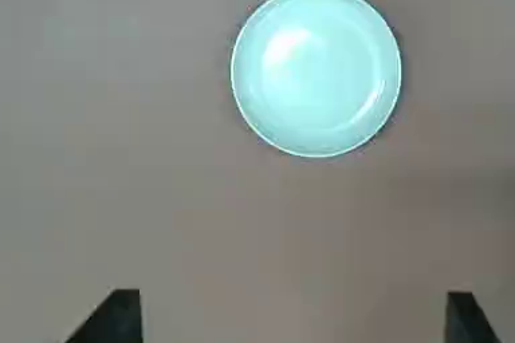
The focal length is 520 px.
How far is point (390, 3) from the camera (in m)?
0.622
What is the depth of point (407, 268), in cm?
66.4
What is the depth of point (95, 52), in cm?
64.0
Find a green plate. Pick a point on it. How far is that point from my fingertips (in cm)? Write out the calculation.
Where the fingertips would meet: pixel (296, 299), depth ≈ 15.6 cm
Green plate: pixel (317, 66), depth ≈ 62.7 cm
Ahead = object depth - fingertip depth = 62.7 - 15.6 = 47.1 cm
Right of the fingertips ≈ 0.0 cm
Down from the fingertips ≈ -12.8 cm
Straight-line distance = √(ahead² + right² + down²) = √(47.1² + 0.0² + (-12.8)²) = 48.8 cm
